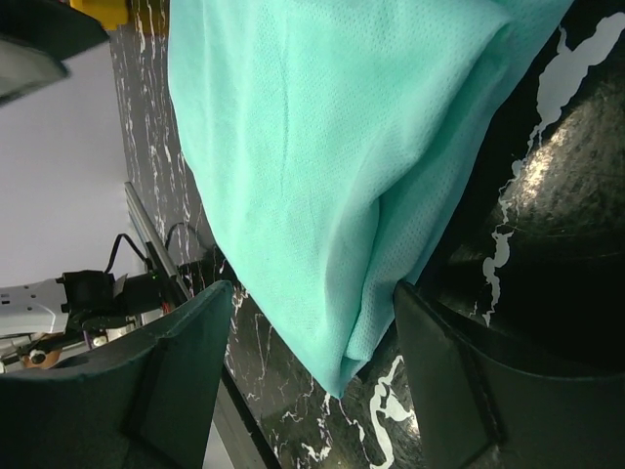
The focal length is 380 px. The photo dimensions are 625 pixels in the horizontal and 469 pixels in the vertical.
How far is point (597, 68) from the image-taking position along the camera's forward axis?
92 mm

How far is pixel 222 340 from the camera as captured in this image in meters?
0.134

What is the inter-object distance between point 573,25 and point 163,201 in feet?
1.696

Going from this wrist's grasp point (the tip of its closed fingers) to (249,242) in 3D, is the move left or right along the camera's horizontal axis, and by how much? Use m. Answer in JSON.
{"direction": "left", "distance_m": 0.035}

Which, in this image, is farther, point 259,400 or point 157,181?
point 157,181

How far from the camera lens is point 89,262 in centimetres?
87.4

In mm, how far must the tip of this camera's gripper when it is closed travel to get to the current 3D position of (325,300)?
10

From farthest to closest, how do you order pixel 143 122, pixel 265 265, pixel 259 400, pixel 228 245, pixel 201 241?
pixel 143 122 → pixel 201 241 → pixel 259 400 → pixel 228 245 → pixel 265 265

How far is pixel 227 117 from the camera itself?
211mm

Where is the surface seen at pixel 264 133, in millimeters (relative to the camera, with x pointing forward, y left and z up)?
(174, 24, 48)

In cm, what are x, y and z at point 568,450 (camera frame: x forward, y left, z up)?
(5.3, -3.5, -3.0)

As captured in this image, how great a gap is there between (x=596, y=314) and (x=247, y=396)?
351 mm

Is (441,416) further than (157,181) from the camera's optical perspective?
No

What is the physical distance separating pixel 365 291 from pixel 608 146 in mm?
87

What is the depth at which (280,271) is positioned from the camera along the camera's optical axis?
19.1cm

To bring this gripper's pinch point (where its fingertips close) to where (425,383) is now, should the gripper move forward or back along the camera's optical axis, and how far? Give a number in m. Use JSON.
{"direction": "back", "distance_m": 0.039}

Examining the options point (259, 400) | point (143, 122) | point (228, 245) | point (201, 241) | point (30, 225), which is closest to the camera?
point (228, 245)

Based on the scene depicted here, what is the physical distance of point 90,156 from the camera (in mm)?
748

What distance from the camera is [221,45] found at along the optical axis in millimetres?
203

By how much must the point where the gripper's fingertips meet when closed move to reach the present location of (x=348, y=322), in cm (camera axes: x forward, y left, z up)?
(0.6, -1.5, -1.5)

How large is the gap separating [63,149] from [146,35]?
0.413 m

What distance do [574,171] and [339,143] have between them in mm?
71

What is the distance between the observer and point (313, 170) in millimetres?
150

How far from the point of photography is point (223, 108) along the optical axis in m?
0.213

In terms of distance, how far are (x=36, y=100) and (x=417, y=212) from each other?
0.773 m

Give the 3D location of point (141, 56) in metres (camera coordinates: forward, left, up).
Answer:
(0.470, 0.218, 0.226)

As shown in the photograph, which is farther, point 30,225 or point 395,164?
point 30,225
